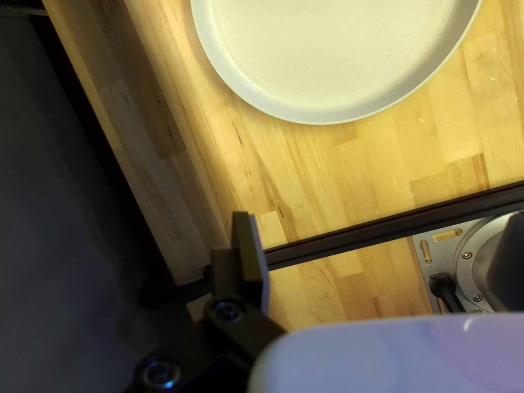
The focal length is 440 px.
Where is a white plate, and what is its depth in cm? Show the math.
Location: (337, 66)
Edges: (211, 62), (444, 62)
Apparent size = 444 - 211 = 233 px
Real size: about 21.4 cm
Depth = focal length * real size / apparent size = 440 * 21.4 / 233 = 40.4 cm
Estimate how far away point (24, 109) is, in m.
0.539
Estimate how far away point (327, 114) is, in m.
0.437
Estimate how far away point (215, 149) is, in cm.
48.1
